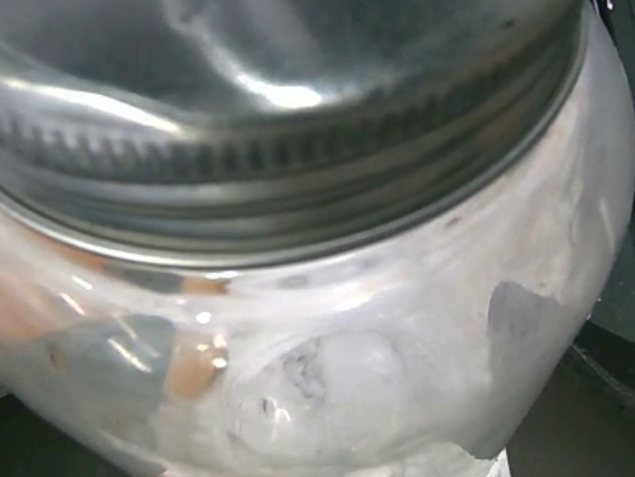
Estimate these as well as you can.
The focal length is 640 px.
Which object has the greater depth, the spot at pixel (627, 61) or the spot at pixel (531, 472)? -> The spot at pixel (627, 61).
Which has the lower depth value, the spot at pixel (529, 450) or the spot at pixel (41, 384)? -> The spot at pixel (41, 384).
What is the depth value of the spot at pixel (596, 402)? -> 81mm.
Report the depth value at the spot at pixel (585, 334). -> 101mm.
What is the distance between the camera and the spot at pixel (563, 348)? -> 97mm.
